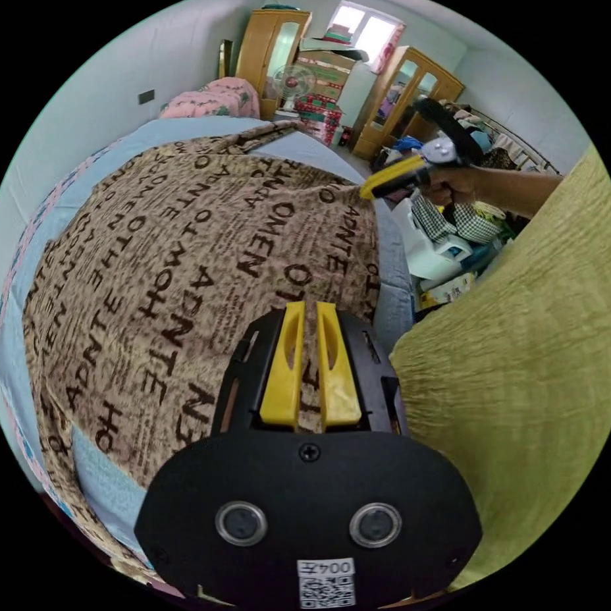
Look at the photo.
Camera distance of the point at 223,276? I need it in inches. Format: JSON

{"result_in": 11.8}

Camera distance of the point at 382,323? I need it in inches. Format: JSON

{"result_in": 13.5}

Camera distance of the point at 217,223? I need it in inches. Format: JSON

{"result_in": 13.2}

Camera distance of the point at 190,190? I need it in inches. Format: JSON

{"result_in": 13.9}

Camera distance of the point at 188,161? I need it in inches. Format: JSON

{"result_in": 14.8}

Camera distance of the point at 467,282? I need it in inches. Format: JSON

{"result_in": 54.1}

